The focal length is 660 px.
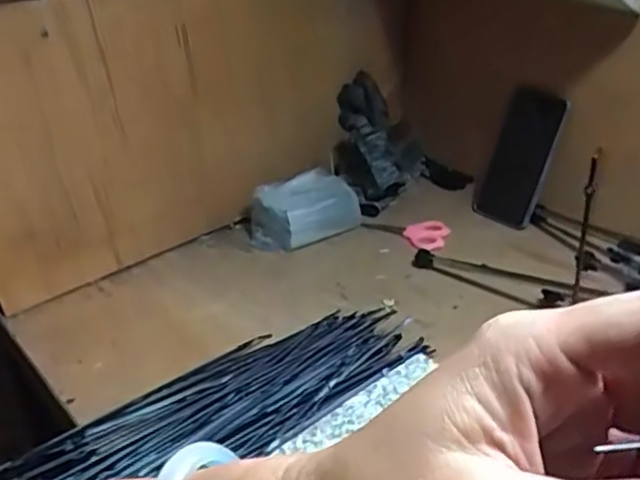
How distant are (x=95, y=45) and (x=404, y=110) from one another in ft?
1.57

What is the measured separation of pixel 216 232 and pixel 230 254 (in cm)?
4.4

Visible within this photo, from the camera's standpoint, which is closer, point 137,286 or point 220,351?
point 220,351

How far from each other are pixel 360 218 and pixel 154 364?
324 millimetres

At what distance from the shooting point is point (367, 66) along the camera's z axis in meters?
0.92

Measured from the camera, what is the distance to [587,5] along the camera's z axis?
0.65 meters

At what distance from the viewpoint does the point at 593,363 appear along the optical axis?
0.16 m

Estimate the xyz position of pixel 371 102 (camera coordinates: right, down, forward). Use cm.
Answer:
(6.8, -18.2, 87.6)

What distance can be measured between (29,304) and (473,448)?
0.67m

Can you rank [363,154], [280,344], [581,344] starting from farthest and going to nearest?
1. [363,154]
2. [280,344]
3. [581,344]

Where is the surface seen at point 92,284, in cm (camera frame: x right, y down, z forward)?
(-25.9, 5.1, 75.3)

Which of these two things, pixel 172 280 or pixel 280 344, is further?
pixel 172 280

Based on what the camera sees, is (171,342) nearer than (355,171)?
Yes

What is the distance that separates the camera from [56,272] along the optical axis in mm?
718

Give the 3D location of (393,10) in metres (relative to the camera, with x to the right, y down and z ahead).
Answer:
(0.097, -0.303, 0.875)

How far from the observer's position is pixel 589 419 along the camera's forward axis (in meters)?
0.18

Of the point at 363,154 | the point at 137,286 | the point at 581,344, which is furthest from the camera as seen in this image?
the point at 363,154

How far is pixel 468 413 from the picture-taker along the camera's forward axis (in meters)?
0.16

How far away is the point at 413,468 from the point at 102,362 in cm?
53.4

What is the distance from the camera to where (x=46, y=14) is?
0.59 meters

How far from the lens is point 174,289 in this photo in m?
0.72

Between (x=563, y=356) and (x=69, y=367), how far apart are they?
570 millimetres

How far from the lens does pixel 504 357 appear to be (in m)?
0.16
